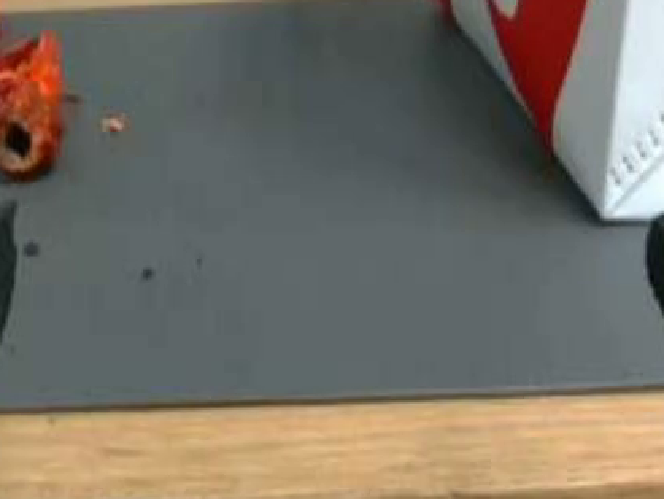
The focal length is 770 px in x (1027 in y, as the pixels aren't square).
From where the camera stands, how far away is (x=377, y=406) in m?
0.19

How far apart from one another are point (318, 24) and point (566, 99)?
0.771 feet

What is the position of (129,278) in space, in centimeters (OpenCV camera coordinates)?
(-6.4, 0.7, 23.9)

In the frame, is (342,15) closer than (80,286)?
No

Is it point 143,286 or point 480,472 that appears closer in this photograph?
point 480,472

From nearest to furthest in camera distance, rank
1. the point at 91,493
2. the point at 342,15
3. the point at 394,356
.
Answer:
the point at 91,493, the point at 394,356, the point at 342,15

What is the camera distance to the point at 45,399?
7.47 inches

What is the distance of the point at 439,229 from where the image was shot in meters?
0.26

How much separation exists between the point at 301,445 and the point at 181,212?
0.12 metres

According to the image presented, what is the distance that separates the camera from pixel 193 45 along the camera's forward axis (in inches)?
17.90

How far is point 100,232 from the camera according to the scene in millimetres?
264

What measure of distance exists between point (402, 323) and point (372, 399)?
3.1 centimetres

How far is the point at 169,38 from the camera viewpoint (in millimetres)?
462

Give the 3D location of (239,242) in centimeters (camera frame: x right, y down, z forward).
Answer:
(-3.2, -0.2, 25.8)

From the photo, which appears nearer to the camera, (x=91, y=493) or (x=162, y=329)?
(x=91, y=493)

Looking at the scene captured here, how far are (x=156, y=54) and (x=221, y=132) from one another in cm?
12.1

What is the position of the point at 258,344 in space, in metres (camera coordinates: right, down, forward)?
(-0.021, 0.019, 0.209)

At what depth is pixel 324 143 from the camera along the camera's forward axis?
32.6cm

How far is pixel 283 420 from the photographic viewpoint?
0.607 feet

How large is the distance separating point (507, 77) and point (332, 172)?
10.1cm

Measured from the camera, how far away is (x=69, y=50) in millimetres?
446

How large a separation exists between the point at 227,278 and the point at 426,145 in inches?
4.55

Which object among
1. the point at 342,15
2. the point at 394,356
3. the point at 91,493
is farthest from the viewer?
the point at 342,15
